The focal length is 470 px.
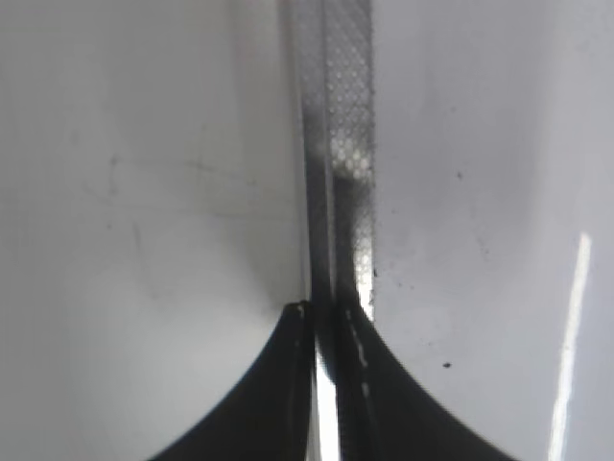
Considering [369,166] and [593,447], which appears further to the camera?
[593,447]

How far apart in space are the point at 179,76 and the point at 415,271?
0.07 metres

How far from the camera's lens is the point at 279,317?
0.12 meters

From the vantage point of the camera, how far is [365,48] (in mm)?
94

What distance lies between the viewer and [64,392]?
0.397ft

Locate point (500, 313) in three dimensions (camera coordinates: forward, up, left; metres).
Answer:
(0.123, -0.026, -0.050)

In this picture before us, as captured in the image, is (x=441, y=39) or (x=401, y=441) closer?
(x=401, y=441)

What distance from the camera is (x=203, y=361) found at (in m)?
0.12

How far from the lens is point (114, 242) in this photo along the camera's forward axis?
110 millimetres

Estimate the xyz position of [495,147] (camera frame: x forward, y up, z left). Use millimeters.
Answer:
(109, 15, -43)

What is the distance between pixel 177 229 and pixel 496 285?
79 mm

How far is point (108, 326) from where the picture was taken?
0.12 m

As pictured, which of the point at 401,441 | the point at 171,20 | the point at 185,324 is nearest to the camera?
the point at 401,441

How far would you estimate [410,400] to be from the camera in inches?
3.02

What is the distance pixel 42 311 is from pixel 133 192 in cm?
3.8

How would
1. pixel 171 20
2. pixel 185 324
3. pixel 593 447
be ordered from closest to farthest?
pixel 171 20
pixel 185 324
pixel 593 447

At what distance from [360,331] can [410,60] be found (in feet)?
0.19

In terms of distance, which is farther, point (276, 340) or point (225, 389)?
point (225, 389)

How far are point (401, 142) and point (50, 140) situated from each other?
0.07 metres

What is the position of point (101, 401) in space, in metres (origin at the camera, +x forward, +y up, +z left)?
(0.123, -0.048, 0.053)

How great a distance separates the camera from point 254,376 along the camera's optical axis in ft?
0.28

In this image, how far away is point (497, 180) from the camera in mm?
111

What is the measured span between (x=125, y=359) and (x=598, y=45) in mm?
132
